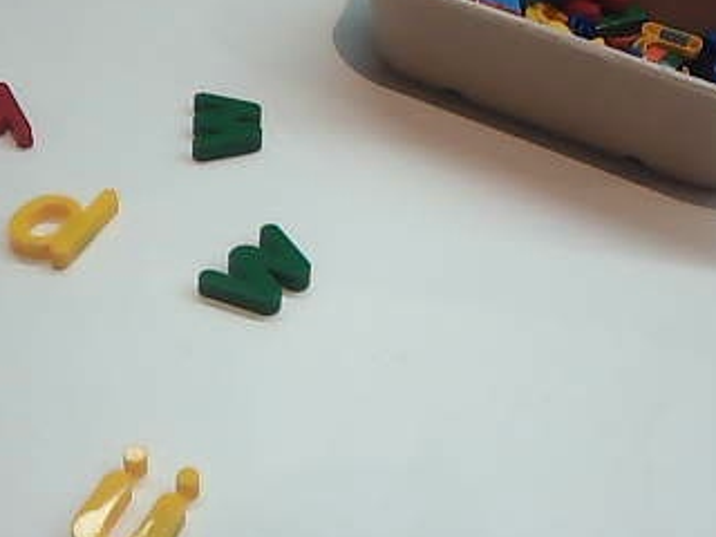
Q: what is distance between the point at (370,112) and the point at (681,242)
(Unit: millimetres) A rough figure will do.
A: 116
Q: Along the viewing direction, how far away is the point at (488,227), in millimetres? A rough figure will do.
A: 325
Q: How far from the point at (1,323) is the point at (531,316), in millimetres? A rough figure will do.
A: 148
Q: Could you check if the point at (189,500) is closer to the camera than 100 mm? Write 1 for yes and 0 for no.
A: 0
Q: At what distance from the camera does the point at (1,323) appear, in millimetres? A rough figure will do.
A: 276
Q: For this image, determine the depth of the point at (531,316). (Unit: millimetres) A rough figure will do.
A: 298
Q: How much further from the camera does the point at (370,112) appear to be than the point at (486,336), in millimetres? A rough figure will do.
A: 73
